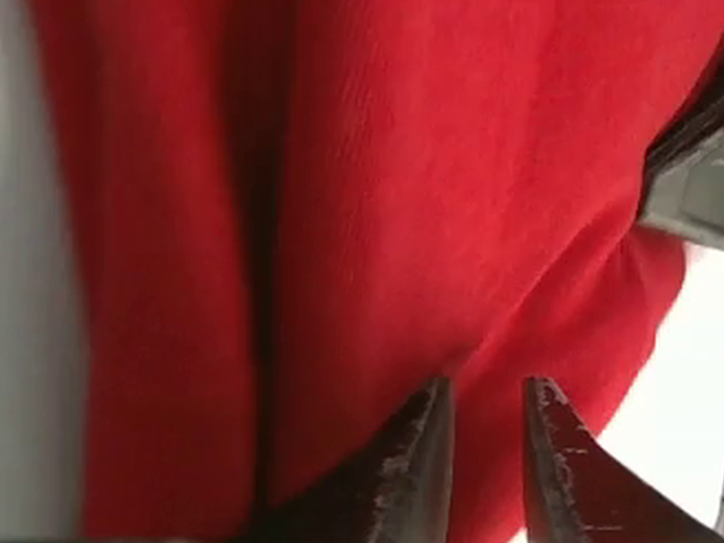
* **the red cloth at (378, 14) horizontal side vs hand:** Left.
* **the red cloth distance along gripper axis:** 1.0 cm.
